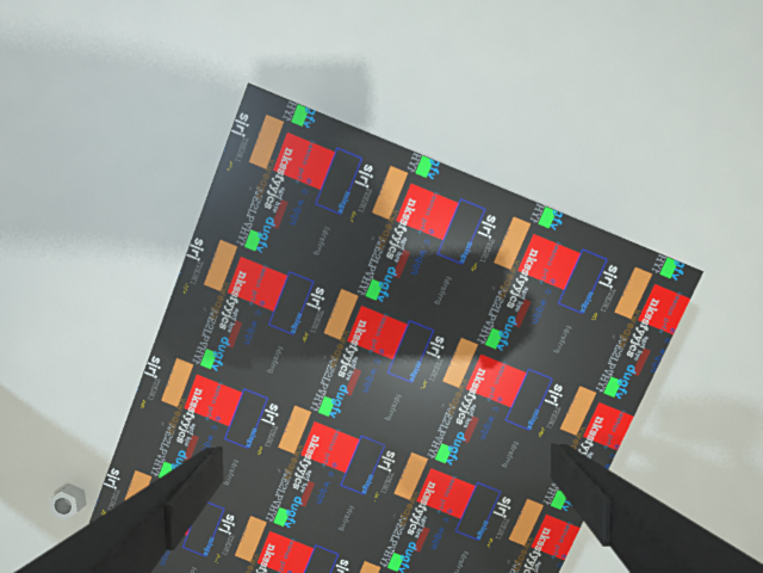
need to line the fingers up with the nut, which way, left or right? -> Left!
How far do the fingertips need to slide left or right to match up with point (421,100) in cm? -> Looks like 2.4 cm to the right.
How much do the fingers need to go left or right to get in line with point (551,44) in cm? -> That's 10.9 cm to the right.
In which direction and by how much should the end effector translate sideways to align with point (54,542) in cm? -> That's 24.5 cm to the left.
